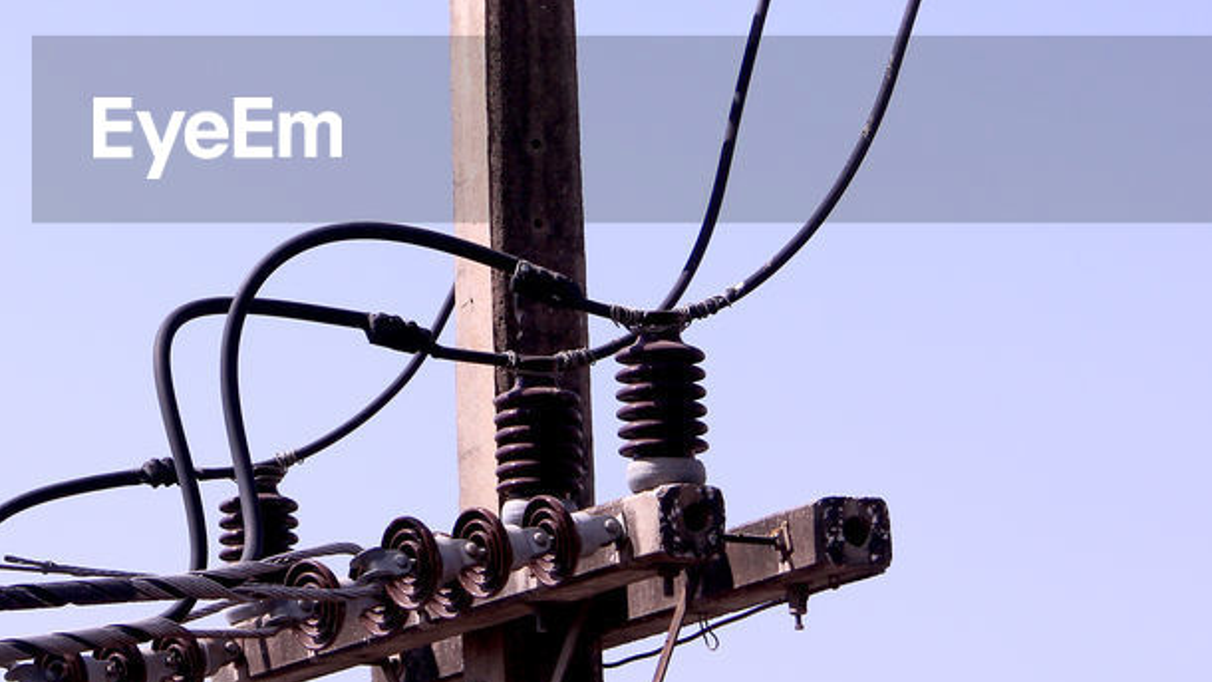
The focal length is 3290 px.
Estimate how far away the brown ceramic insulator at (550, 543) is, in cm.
757.8
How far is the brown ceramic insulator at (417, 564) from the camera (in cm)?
772.7
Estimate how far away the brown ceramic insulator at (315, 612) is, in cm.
787.9
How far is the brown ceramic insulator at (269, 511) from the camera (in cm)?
850.8
